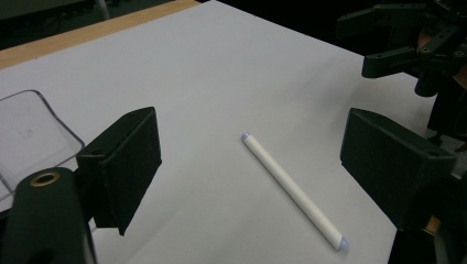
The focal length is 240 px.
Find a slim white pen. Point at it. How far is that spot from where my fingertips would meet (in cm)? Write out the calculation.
Where the fingertips would meet: pixel (254, 136), depth ≈ 11.2 cm
Slim white pen: pixel (335, 237), depth ≈ 20.3 cm
Ahead = object depth - fingertip depth = 20.3 - 11.2 = 9.1 cm
Right of the fingertips ≈ 7.7 cm
Down from the fingertips ≈ 8.8 cm
Total distance = sqrt(ahead^2 + right^2 + down^2) = sqrt(9.1^2 + 7.7^2 + 8.8^2) = 14.8 cm
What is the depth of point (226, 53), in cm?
41.8
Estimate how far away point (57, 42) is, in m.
0.431
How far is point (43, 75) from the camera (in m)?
0.334
